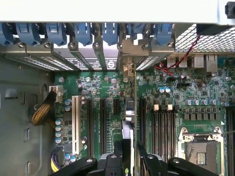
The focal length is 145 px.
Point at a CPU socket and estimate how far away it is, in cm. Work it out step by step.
Location: (200, 153)
Opposite edges: (177, 151), (223, 151)
Apparent span = 223 - 177 = 46 px
Actual span ~ 7.7 cm
Distance = focal length * actual span / apparent span = 145 * 7.7 / 46 = 24.3 cm
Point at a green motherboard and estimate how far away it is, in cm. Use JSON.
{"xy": [107, 82], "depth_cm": 22.9}
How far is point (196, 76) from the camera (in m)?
0.23
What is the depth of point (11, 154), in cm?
13.7
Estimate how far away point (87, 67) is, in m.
0.20
